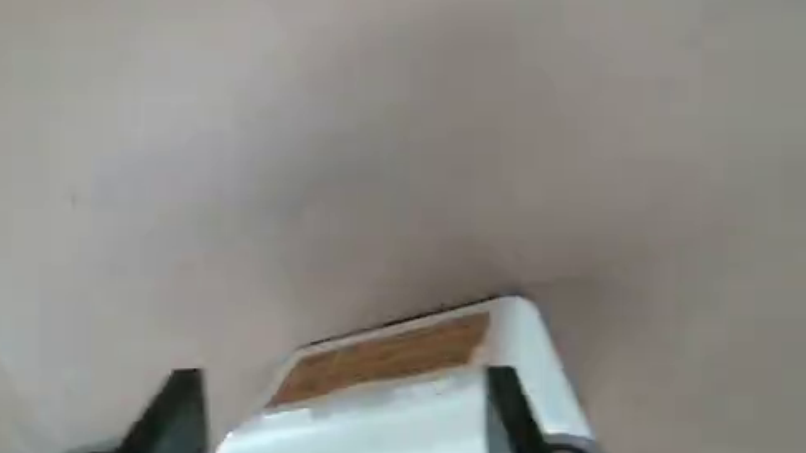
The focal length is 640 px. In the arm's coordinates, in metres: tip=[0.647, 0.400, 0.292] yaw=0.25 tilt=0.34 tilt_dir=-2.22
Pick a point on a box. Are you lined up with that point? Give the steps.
Box: pixel (383, 447)
Going straight down, the gripper lands at: (489, 108)
Offset right in the picture ≈ -0.036 m
Offset up in the picture ≈ -0.164 m
Picture right, in the arm's axes = (cos(yaw), sin(yaw)) = (cos(0.25), sin(0.25)) = (0.969, 0.247)
Picture up, in the arm's axes = (-sin(yaw), cos(yaw)) = (-0.247, 0.969)
Move = offset right × picture right + offset up × picture up = -0.036 × (0.969, 0.247) + (-0.164) × (-0.247, 0.969) = (0.006, -0.168) m
New position = tip + move = (0.647, 0.400) + (0.006, -0.168) = (0.653, 0.232) m
Distance to move = √(0.006² + (-0.168)²) = 0.168 m
Lined up (within 0.02 m)? 0.168 ≥ 0.02, so no
